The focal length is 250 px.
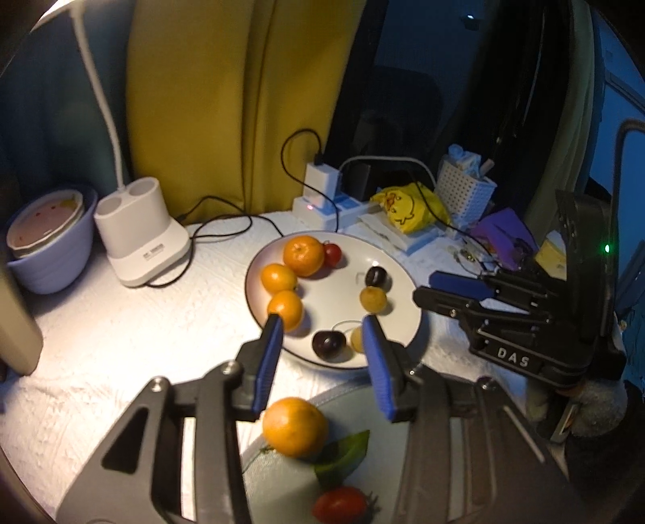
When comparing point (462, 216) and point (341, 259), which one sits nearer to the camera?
point (341, 259)

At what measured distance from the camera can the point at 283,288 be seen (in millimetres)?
228

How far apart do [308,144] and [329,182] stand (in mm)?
62

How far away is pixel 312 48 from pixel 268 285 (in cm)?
27.2

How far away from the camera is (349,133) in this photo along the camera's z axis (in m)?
0.40

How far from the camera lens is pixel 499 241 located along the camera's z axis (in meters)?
0.38

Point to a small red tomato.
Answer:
(341, 504)

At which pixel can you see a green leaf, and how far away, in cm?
(343,454), 13.9 cm

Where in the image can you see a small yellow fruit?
[357, 339]

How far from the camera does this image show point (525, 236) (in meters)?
0.41

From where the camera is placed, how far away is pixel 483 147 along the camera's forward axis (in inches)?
30.85

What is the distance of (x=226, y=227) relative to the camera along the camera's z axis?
32.7 centimetres

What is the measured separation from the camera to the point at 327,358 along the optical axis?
0.619ft

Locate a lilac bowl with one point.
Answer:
(59, 263)

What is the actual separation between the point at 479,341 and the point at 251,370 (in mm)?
124

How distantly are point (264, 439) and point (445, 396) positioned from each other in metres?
0.14

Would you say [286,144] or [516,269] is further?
[516,269]

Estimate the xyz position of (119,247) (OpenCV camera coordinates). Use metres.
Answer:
(-0.230, -0.015, 0.213)

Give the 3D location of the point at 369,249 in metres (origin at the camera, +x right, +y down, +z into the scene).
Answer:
(0.060, -0.014, 0.303)

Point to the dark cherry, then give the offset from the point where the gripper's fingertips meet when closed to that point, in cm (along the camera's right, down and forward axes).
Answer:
(329, 344), offset (0.7, 3.1, 5.8)

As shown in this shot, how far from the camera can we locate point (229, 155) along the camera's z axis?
27.6 cm
